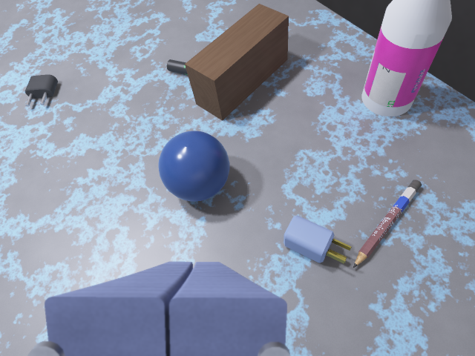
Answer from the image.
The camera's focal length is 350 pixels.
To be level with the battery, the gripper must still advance 0.367m.
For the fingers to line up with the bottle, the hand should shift 0.166m to the right.
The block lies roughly 0.305m from the fingertips.
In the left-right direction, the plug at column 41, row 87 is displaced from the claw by 0.225m to the left.
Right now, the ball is 0.205m from the gripper tips.
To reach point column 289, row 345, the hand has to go right.
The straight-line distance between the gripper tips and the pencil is 0.257m.
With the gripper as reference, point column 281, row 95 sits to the right.
